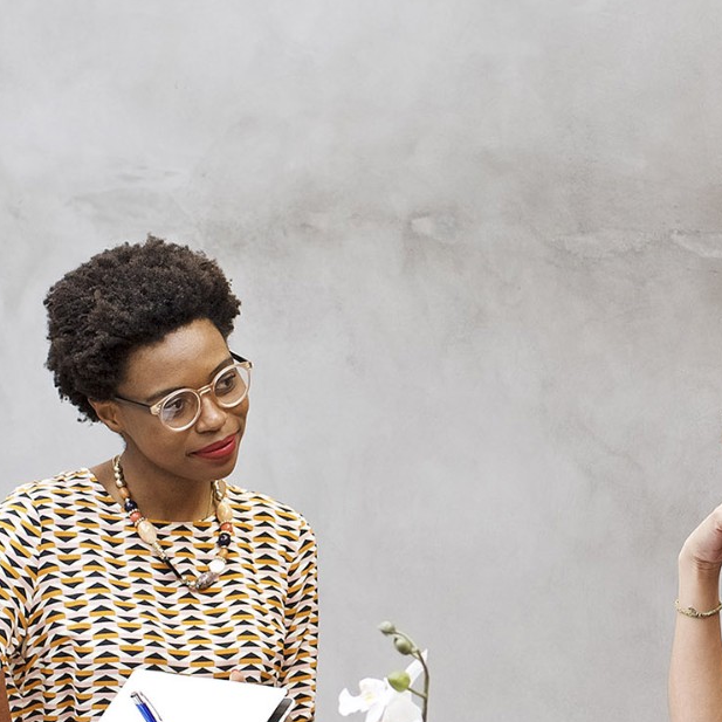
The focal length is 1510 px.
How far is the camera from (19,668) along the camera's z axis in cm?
220

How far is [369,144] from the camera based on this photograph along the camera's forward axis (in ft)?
11.6

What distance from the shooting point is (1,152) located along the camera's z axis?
4.12 meters

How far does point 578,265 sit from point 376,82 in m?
0.65

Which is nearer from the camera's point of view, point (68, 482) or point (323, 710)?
point (68, 482)

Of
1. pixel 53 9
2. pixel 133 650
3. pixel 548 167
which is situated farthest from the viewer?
pixel 53 9

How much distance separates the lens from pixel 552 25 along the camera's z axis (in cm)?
329

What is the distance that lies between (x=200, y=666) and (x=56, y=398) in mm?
1927

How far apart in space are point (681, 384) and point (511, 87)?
76cm

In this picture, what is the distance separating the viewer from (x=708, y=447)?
3.19 m

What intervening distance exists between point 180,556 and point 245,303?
1569 millimetres

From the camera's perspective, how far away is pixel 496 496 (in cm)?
345

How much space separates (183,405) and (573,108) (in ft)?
4.69

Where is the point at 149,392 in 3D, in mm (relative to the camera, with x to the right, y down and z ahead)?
(-304, 46, 2222)

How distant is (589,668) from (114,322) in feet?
5.23

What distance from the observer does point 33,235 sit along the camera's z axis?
4.09 meters

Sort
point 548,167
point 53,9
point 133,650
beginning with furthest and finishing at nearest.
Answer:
point 53,9, point 548,167, point 133,650

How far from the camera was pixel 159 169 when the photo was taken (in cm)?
386

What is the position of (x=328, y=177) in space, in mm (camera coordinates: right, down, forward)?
(-75, -433, 3617)

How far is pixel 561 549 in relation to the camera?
337cm

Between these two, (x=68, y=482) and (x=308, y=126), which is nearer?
(x=68, y=482)

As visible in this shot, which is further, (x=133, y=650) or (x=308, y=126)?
(x=308, y=126)

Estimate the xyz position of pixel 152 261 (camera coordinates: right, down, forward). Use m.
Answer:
(-0.31, -0.15, 2.33)
